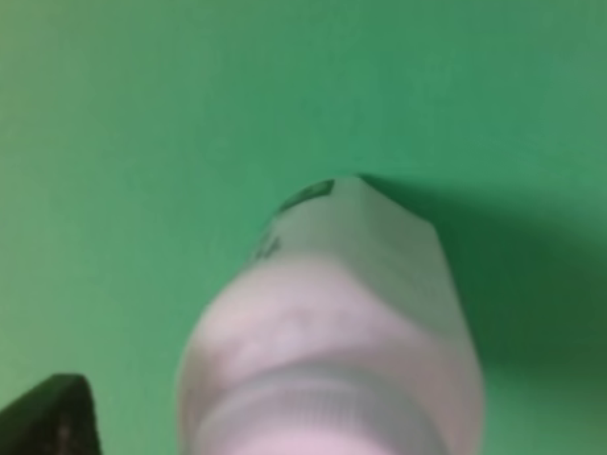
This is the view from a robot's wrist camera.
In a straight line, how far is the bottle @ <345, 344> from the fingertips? 12 mm
